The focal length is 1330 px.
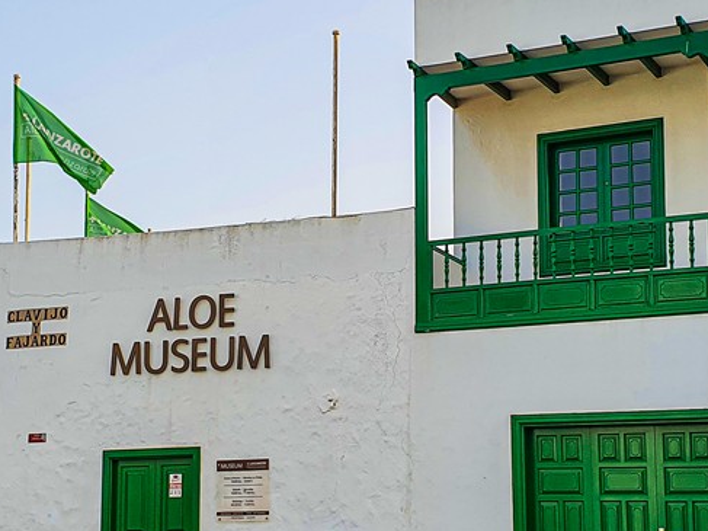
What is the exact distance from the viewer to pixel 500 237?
12.1m

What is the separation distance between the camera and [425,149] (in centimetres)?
1234

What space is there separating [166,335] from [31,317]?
1.75m

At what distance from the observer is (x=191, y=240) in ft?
44.7

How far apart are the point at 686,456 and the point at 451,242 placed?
9.70 feet

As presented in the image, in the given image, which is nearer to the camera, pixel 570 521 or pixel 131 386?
pixel 570 521

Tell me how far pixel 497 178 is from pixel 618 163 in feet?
3.94

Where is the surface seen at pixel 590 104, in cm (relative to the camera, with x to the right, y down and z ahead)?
(228, -155, 1276)

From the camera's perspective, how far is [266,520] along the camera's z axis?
12668mm

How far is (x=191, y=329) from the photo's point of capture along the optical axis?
13433 millimetres

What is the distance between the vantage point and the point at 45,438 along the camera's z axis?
45.9ft

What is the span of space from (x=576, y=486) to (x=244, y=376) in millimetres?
3555

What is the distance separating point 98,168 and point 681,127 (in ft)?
22.6

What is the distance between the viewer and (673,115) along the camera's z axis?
486 inches

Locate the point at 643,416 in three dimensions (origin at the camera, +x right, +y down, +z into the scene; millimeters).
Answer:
(2444, 1275, 11036)

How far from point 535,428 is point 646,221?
2048 mm

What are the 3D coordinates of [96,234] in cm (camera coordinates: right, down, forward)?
(-288, -33, 1513)

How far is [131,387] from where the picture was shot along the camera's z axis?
1364 cm

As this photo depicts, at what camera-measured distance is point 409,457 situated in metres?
12.1
